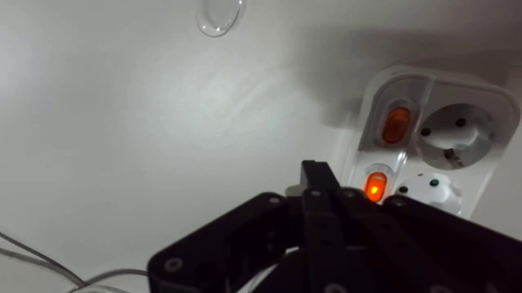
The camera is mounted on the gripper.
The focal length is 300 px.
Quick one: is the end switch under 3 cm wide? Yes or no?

yes

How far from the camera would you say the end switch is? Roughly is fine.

18 cm, roughly.

